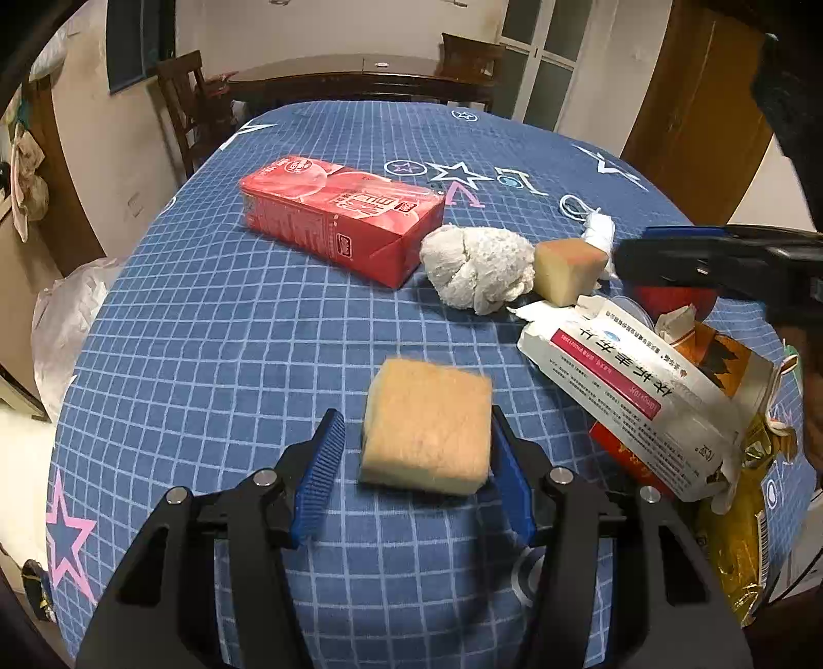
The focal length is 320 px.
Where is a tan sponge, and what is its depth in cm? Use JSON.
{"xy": [427, 425], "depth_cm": 9.6}
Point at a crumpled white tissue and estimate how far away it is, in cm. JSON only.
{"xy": [476, 268], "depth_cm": 14.2}
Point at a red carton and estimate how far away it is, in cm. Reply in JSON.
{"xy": [340, 216], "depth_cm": 15.0}
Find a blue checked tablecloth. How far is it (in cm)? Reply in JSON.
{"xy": [206, 319], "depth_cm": 14.2}
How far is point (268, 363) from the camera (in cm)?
13.3
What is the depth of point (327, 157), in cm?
26.3
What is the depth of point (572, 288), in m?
0.152
